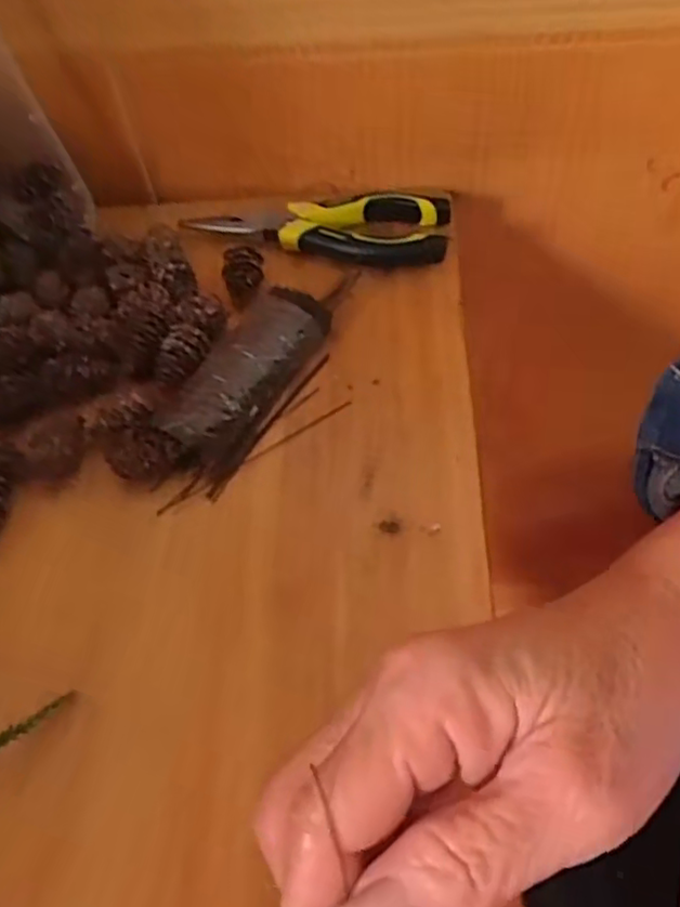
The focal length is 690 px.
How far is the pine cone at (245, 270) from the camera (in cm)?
38.5
